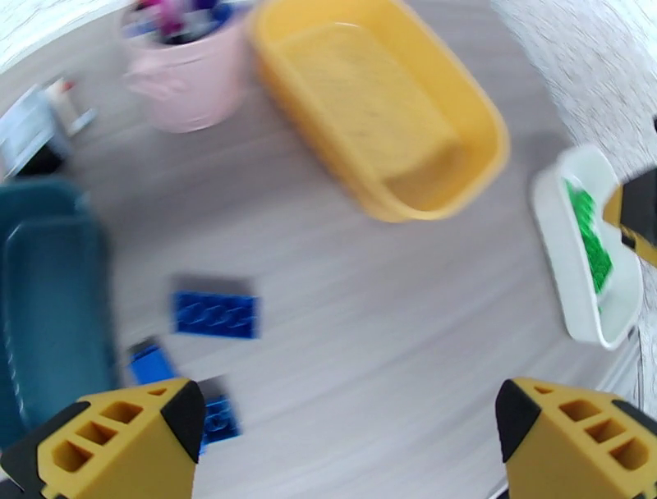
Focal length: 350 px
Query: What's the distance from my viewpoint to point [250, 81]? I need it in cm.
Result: Around 29 centimeters
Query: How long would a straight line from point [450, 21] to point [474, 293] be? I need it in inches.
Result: Around 15 inches
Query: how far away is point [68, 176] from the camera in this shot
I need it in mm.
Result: Around 226 millimeters
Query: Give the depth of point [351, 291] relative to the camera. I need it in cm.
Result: Around 29 centimeters
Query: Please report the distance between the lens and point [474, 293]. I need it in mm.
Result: Around 324 millimeters
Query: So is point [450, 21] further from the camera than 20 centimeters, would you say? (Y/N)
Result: Y
